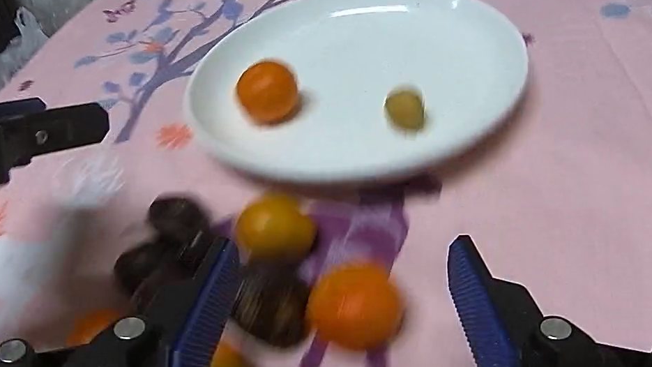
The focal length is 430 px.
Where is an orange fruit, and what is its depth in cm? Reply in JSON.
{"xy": [266, 90], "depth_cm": 28.5}
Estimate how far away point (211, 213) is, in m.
0.256
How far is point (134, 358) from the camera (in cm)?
6.5
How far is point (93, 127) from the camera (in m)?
0.167
